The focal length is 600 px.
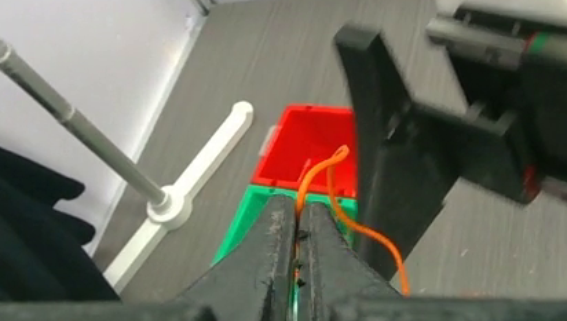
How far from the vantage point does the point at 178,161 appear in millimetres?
909

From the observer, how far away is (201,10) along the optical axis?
3.670 feet

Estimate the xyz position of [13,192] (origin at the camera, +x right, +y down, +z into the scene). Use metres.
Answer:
(-0.298, 0.034, 0.666)

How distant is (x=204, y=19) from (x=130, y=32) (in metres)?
0.178

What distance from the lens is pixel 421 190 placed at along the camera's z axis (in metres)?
0.264

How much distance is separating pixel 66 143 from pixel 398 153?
717 mm

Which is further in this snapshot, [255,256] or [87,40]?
[87,40]

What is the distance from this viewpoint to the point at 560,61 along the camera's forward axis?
167 mm

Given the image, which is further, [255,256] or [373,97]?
[373,97]

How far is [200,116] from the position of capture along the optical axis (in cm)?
94.6

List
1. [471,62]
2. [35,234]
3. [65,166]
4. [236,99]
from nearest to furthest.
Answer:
[471,62], [35,234], [65,166], [236,99]

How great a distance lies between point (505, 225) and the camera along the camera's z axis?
636 mm

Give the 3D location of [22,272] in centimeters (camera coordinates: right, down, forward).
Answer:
(-23.9, 10.2, 55.6)

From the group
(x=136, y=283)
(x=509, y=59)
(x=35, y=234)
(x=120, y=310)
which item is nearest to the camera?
(x=120, y=310)

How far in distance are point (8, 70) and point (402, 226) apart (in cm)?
45.0

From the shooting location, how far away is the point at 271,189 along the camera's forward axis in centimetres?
70.7

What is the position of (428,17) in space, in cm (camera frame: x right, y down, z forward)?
(21.3, -21.0, 85.8)

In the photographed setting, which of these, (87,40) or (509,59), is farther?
(87,40)

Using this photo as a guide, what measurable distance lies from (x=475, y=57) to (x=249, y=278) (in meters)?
0.137

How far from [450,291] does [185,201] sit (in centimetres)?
38.3

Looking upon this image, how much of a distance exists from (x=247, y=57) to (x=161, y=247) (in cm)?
34.4

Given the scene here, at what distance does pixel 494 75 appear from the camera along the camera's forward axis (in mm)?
212

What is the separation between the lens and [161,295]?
77.9 centimetres
